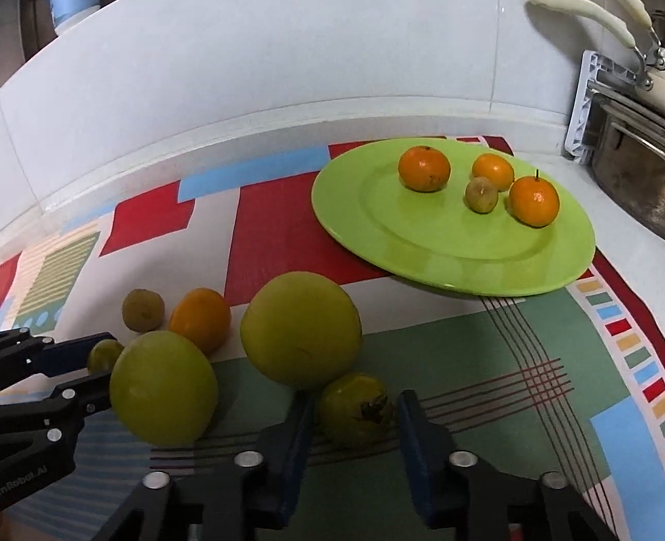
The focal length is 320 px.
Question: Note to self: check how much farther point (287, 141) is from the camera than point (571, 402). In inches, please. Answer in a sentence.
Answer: The range offset of point (287, 141) beyond point (571, 402) is 7.7 inches.

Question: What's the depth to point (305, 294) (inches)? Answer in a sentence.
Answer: The camera sees point (305, 294) at a depth of 4.8 inches.

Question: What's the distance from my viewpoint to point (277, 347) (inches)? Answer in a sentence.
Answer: The z-distance from the camera to point (277, 347) is 4.5 inches.

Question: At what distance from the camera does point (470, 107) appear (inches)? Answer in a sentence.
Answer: The estimated depth of point (470, 107) from the camera is 12.3 inches.

